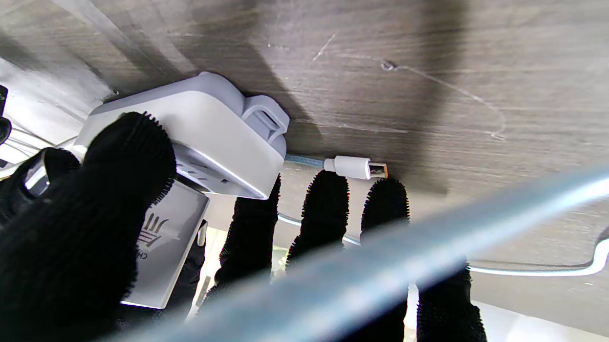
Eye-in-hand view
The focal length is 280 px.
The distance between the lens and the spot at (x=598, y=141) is 7.4 centimeters.
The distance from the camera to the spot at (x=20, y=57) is 13.2 centimeters.
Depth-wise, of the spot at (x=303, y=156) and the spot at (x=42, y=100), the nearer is the spot at (x=303, y=156).
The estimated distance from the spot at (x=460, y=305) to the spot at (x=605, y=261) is 10.1 centimeters.
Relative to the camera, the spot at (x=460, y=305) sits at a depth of 11.1 centimeters.
